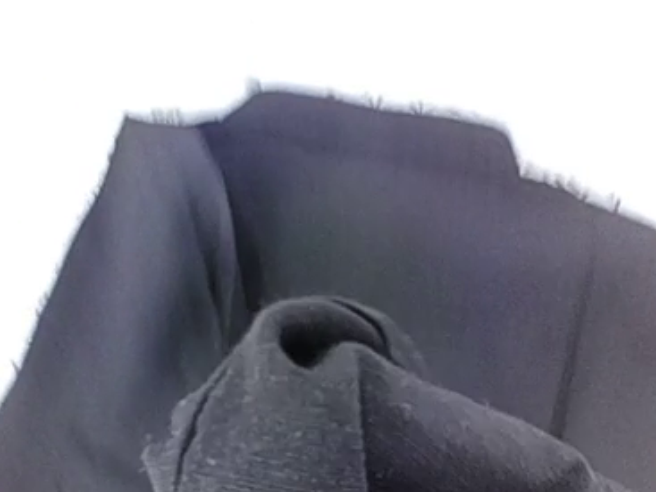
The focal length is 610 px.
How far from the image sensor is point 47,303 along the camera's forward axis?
0.312 meters

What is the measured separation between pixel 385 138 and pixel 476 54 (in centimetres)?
9.1

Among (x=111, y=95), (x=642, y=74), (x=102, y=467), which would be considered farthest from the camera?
(x=111, y=95)

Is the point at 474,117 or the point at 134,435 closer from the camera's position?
the point at 134,435

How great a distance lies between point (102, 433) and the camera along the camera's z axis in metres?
0.275

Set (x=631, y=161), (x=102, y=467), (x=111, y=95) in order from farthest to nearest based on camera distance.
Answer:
(x=111, y=95)
(x=631, y=161)
(x=102, y=467)

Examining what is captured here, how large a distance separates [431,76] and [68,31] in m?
0.257

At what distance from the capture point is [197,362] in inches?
11.24

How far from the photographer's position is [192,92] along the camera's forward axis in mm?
376

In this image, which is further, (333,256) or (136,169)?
(136,169)

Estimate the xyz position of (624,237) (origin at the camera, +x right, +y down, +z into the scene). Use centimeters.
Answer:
(15.9, -0.7, 30.2)

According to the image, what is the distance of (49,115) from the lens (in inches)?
15.07

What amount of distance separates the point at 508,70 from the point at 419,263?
152 millimetres

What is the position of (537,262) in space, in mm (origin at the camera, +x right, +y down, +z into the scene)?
(107, 7, 299)

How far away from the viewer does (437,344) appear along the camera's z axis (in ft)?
0.918

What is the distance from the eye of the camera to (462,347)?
279mm

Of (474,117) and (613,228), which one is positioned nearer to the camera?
(613,228)

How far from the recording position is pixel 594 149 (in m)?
0.330

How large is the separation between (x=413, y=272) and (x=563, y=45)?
0.183m

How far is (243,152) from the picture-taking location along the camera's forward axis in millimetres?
347

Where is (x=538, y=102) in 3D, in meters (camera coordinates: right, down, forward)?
(0.127, -0.088, 0.349)

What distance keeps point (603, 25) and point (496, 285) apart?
0.183m

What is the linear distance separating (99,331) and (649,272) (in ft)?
0.955
